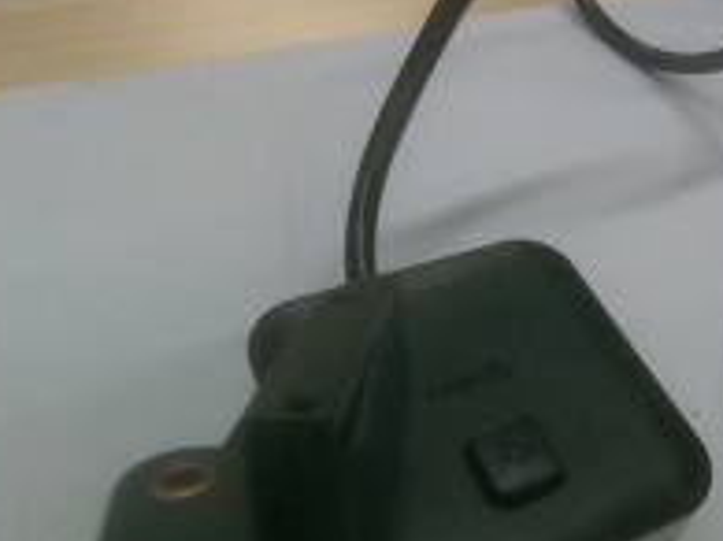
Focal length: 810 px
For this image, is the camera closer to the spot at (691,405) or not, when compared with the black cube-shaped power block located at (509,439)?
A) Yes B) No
B) No
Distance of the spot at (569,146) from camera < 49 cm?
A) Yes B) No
A) Yes
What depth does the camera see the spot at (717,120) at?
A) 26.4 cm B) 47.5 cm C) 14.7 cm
A) 26.4 cm
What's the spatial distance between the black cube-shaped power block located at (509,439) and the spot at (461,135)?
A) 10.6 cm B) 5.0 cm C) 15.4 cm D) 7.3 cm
C) 15.4 cm
